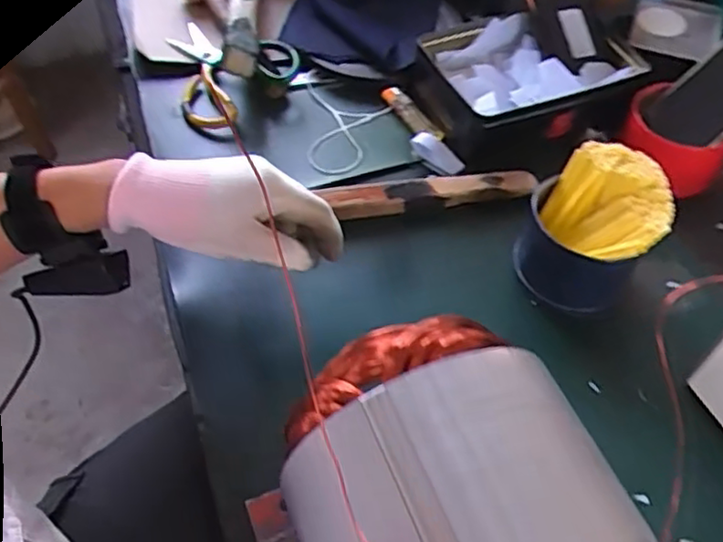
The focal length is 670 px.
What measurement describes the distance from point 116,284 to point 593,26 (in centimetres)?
55.6

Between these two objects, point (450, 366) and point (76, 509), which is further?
point (76, 509)

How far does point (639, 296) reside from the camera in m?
0.556

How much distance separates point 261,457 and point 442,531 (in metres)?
0.243

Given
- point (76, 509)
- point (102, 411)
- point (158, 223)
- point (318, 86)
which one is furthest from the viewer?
point (102, 411)

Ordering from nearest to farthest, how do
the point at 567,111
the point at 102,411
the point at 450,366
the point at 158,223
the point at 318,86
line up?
1. the point at 450,366
2. the point at 158,223
3. the point at 567,111
4. the point at 318,86
5. the point at 102,411

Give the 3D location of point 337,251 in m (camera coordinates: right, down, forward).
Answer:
(-0.018, -0.015, 0.496)

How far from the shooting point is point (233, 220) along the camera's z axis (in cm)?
44.2

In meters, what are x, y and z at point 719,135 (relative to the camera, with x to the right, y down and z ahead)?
(0.348, -0.132, 0.651)

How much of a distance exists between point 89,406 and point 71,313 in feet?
0.731

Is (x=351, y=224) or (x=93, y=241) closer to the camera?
(x=93, y=241)

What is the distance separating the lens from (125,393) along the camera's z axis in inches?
53.82

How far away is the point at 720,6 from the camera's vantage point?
0.785m

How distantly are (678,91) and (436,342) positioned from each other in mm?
502

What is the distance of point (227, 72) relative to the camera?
749 millimetres

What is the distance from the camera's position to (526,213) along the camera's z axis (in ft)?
2.080

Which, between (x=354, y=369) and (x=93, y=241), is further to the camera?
(x=93, y=241)

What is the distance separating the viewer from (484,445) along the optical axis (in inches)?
11.38

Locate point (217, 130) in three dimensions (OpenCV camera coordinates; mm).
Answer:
(-152, -149, 707)

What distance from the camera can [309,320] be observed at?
59.9cm

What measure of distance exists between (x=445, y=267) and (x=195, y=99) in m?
0.346

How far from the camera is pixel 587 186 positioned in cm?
55.2

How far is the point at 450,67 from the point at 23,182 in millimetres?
463
